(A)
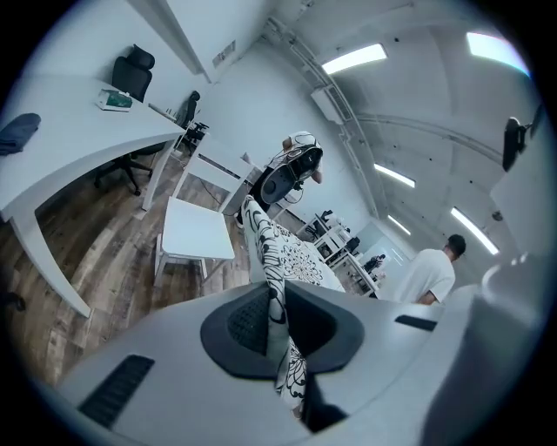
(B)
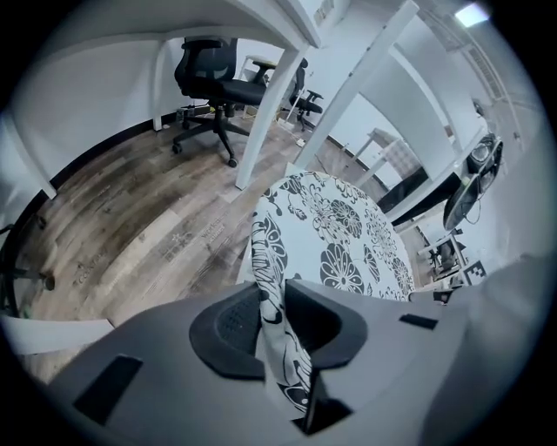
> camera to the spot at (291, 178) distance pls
194 mm
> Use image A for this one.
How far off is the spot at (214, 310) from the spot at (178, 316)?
20 mm
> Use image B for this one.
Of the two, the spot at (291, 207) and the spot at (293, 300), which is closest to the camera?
the spot at (293, 300)
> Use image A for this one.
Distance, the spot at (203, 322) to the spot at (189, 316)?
10 mm
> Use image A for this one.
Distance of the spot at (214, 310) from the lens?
60 mm
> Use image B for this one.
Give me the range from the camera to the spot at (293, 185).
188 mm
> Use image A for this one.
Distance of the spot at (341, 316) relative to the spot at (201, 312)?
75 mm
